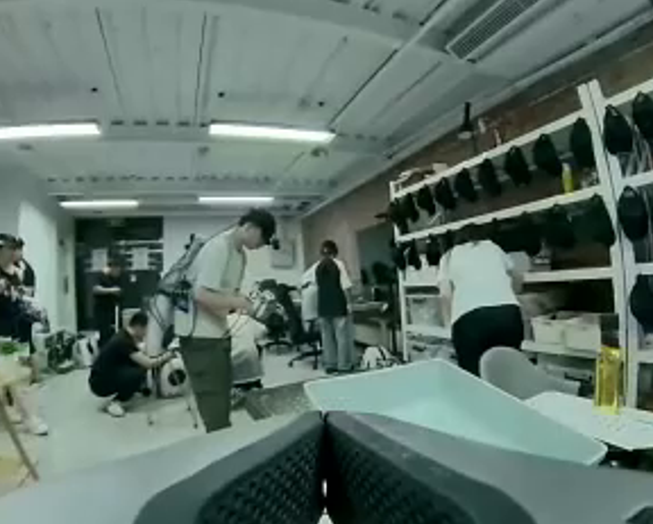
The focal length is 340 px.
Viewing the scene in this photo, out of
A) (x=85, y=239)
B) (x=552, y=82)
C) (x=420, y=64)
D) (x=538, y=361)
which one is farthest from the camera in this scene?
(x=85, y=239)

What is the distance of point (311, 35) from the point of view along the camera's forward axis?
2325mm

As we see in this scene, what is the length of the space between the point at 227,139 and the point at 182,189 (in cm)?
147.3

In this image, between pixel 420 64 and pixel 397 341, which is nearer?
pixel 420 64

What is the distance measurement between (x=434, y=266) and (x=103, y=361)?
3.007 m

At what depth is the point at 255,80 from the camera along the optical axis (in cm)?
288.5

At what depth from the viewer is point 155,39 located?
211.4 centimetres

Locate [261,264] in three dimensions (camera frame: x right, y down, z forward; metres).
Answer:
(-0.987, 0.037, 5.178)

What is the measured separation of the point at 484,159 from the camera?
87.22 inches

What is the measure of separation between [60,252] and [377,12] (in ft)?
18.324

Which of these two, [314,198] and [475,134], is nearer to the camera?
[475,134]

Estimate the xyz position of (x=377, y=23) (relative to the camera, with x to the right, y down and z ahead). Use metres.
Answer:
(0.364, -1.656, 2.076)

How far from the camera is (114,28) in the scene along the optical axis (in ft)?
6.217

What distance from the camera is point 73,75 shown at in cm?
229.3

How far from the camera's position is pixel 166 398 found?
3158 millimetres

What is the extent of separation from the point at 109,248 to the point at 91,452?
3531 millimetres

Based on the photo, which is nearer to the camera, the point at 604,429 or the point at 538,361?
the point at 604,429

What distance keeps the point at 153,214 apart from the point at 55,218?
1.663 metres

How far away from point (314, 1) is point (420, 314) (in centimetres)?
265.3

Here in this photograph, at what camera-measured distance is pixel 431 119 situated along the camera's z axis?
3.607 meters

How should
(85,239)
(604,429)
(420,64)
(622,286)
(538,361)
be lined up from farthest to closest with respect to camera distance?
(85,239), (420,64), (538,361), (622,286), (604,429)

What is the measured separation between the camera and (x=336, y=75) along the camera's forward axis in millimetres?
2932

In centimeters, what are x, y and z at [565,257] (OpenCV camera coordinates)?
(168.5, -1.9, 215.0)
